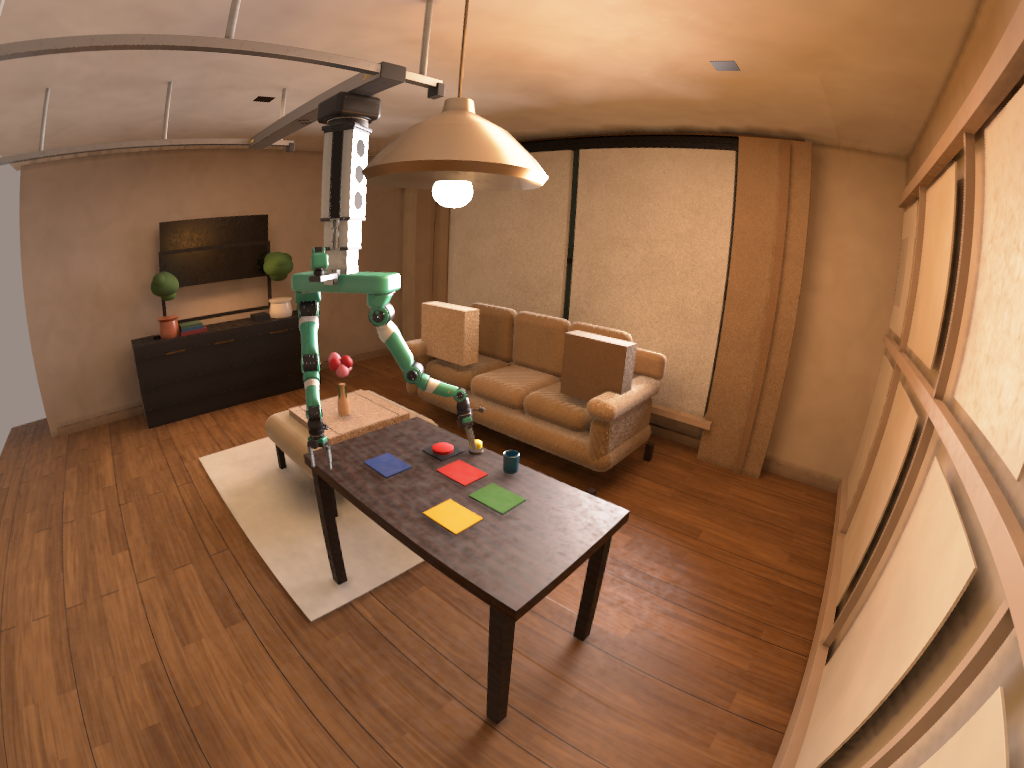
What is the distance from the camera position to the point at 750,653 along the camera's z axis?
1764mm

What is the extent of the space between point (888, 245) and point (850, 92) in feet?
4.934

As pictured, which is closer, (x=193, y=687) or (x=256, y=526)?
(x=193, y=687)

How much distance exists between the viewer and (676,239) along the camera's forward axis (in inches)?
139.09

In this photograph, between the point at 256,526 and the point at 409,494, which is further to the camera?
the point at 256,526

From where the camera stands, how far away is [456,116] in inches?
49.67

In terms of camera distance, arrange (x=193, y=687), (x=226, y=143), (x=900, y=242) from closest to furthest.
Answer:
(x=193, y=687) < (x=226, y=143) < (x=900, y=242)

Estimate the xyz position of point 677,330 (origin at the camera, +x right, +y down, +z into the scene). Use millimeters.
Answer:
(1425, -461, 3721)

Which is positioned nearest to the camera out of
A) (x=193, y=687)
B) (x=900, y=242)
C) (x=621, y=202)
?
(x=193, y=687)

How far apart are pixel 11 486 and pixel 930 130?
7202 mm

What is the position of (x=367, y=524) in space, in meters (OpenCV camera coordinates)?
(-0.918, 0.892, 2.695)

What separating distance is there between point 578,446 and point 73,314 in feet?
16.703

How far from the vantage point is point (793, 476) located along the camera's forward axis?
11.198 ft

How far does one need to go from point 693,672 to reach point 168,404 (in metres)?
4.918

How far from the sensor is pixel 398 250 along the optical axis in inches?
244.65

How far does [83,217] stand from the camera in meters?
2.903

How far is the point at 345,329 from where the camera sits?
588.7 centimetres

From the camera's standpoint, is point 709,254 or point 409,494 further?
point 709,254

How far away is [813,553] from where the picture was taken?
246.0 centimetres

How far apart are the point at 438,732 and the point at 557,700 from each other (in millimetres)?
518

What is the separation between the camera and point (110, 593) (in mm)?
1660

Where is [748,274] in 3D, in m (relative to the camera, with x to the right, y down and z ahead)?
(1.862, -0.862, 3.178)

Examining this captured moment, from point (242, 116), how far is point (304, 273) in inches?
92.98
